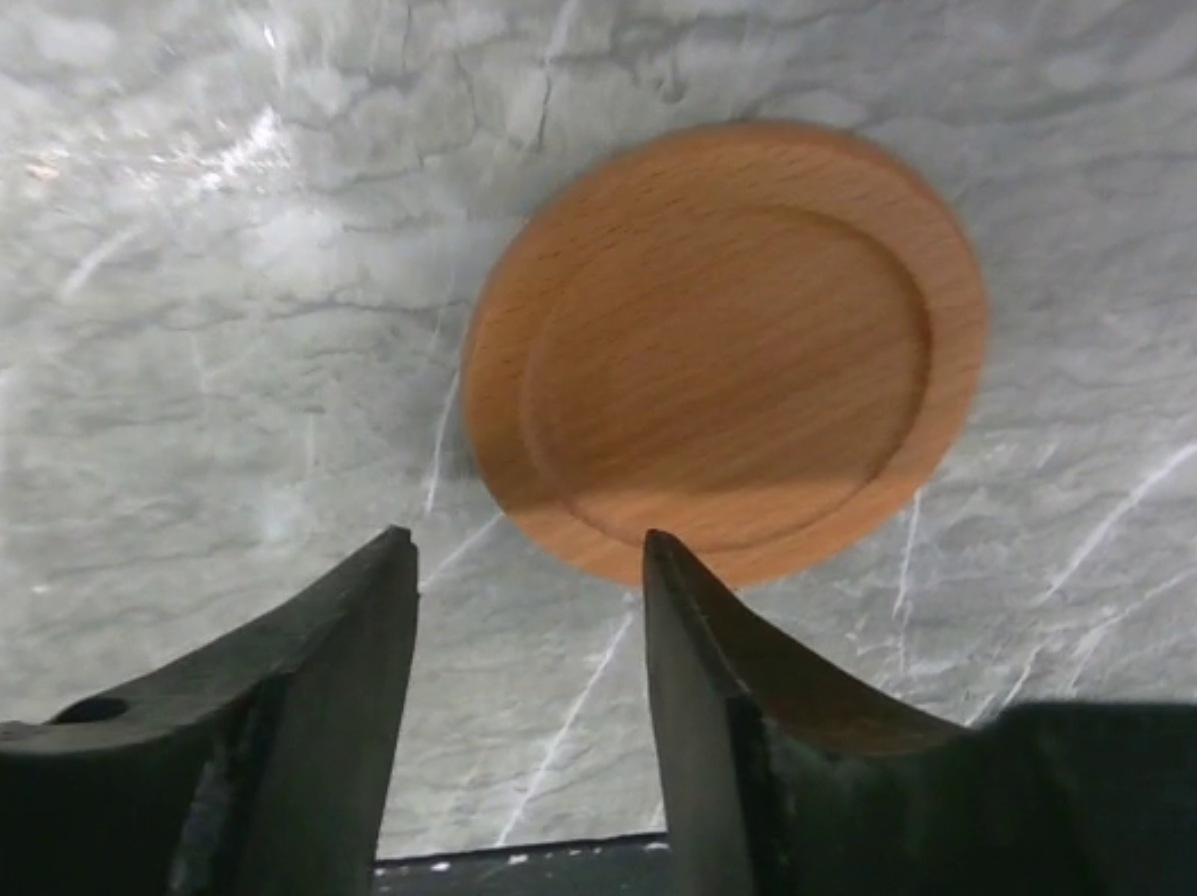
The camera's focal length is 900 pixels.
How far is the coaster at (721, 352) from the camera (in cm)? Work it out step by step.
Real size ≈ 8.7 cm
Edges: (463, 354), (981, 354)
Size in the image = 981 - 463 = 518 px
Distance = focal length · real size / size in the image = 900 · 8.7 / 518 = 15.1 cm
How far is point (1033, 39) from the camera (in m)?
0.130
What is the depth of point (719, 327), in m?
0.145
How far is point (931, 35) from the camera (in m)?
0.128
